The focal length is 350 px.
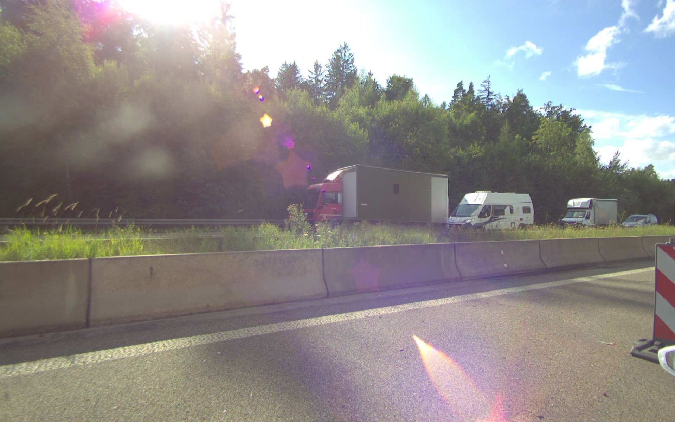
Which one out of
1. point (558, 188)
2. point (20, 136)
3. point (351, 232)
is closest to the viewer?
point (351, 232)

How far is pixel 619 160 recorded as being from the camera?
220 ft

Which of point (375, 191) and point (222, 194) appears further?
point (222, 194)

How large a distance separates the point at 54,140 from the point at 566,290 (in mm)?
27083

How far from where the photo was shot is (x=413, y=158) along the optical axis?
33.8m

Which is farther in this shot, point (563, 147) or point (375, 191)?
point (563, 147)

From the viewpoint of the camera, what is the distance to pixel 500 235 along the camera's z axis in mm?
9935

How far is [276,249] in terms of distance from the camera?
5.95m

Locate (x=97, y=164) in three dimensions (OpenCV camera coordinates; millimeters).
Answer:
(-15166, -2950, 21663)

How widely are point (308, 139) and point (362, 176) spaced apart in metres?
10.3

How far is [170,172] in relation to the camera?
24737 millimetres

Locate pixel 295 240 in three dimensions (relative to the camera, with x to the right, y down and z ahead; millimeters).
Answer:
(-858, 497, 6586)

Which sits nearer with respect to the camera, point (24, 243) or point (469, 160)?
point (24, 243)

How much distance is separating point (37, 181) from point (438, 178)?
85.2ft

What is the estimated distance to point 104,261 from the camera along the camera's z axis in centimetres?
474

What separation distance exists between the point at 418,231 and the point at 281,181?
20544mm

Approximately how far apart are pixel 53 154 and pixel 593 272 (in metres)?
27.5

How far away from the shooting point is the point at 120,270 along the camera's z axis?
4.75 meters

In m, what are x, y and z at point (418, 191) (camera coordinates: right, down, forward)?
(5.18, -1.43, 22.98)

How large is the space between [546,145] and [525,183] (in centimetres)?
737

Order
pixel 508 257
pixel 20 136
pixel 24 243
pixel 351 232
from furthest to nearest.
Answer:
pixel 20 136 > pixel 508 257 > pixel 351 232 > pixel 24 243

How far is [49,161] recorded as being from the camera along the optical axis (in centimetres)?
2223

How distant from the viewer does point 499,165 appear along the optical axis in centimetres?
4596
